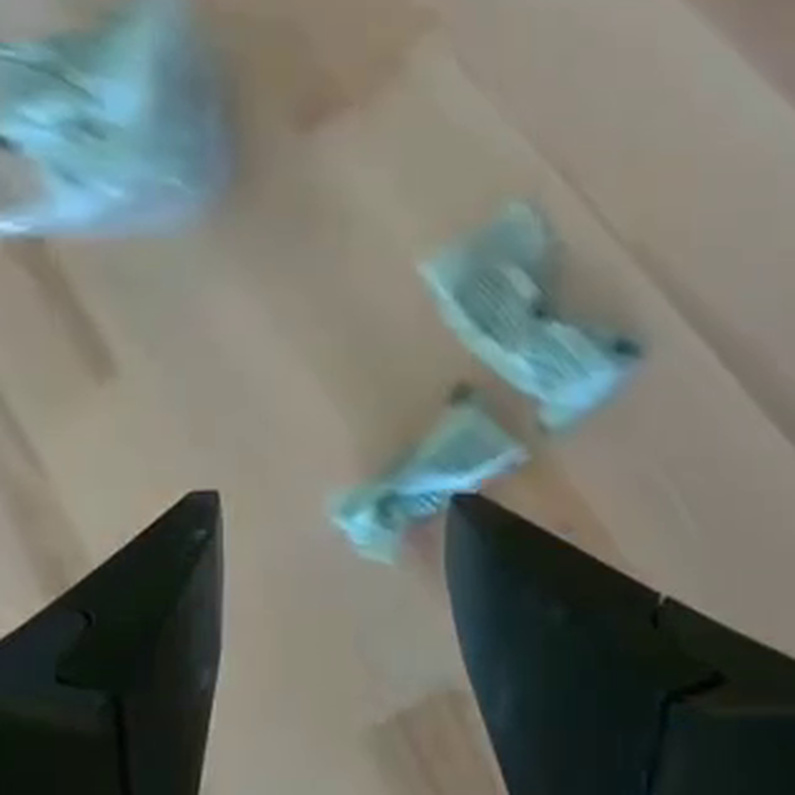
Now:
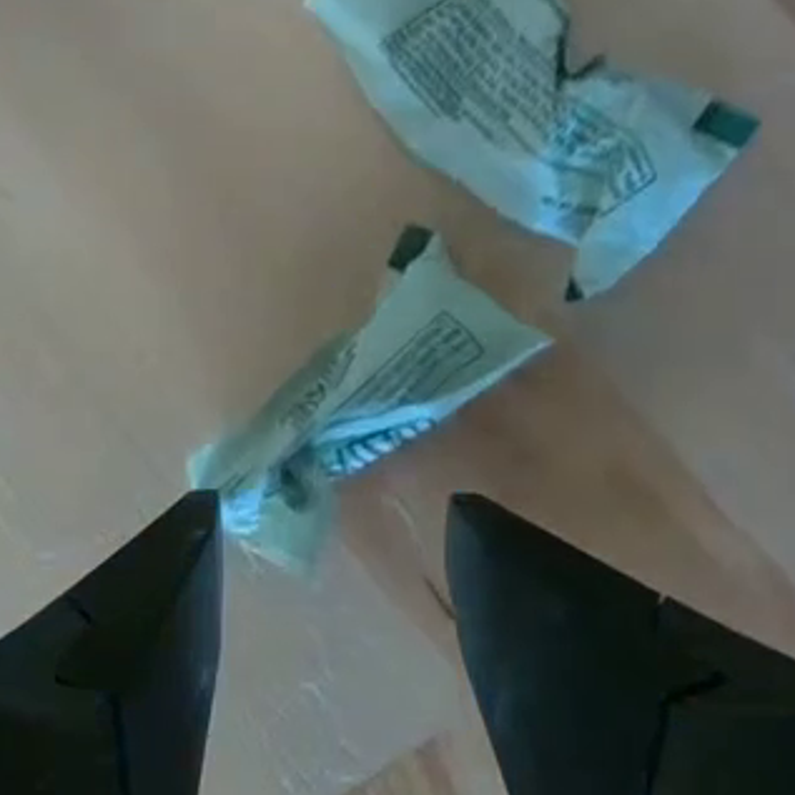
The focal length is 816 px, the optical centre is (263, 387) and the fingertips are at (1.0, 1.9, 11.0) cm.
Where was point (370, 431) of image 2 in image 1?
[430, 490]
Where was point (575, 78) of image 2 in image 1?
[546, 321]
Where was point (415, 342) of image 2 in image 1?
[454, 443]
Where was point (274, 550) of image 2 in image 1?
[378, 555]
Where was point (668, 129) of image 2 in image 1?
[591, 348]
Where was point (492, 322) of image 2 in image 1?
[495, 437]
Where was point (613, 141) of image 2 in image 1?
[561, 352]
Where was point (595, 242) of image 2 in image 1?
[552, 401]
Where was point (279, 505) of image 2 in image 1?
[378, 527]
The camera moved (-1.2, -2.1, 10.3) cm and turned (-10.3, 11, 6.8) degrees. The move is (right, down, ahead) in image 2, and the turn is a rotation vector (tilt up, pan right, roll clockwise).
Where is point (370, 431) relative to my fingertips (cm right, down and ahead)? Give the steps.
Same point in image 1: (430, 490)
Lens distortion: small
With the camera's turn undone = (430, 490) rotated by (10.3, -11, -6.8) degrees = (273, 331)
Disparity in y = 331 - 431 = -100 px
Pixels from centre = 331 - 387 = -56 px
Depth = (focal length × move down - pixels from centre × move ahead) / disparity = (816 × (-2.1) - (-56) × 10.3) / (-100) = (-1713.6 - (-576.8)) / (-100) = -1136.8 / (-100) = 11.4 cm
Right of the camera = (x - centre x) × depth / focal length = (370 - 263) × 11.4 / 816 = 1.5 cm
Down from the camera = (y - centre y) × depth / focal length = (431 - 387) × 11.4 / 816 = 0.6 cm
From the fingertips = (right, down, depth) - fingertips = (1.5, 0.6, 11.4) - (1.0, 1.9, 11.0) = (0.5, -1.3, 0.4) cm
Would the fingertips close on that exact spot? maybe
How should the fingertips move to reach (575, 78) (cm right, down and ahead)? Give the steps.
Same point in image 1: (546, 321)
Lens distortion: small
With the camera's turn undone = (546, 321) rotated by (10.3, -11, -6.8) degrees = (368, 152)
Disparity in x = 368 - 575 = -207 px
Pixels from centre = 368 - 263 = 105 px
Depth = (focal length × move right - pixels from centre × move ahead) / disparity = (816 × (-1.2) - 105 × 10.3) / (-207) = (-979.2 - 1081.5) / (-207) = -2060.7 / (-207) = 10.0 cm
Right of the camera = (x - centre x) × depth / focal length = (575 - 263) × 10.0 / 816 = 3.8 cm
Down from the camera = (y - centre y) × depth / focal length = (78 - 387) × 10.0 / 816 = -3.8 cm
From the fingertips = (right, down, depth) - fingertips = (3.8, -3.8, 10.0) - (1.0, 1.9, 11.0) = (2.8, -5.7, -1.0) cm
Would the fingertips close on that exact spot? no
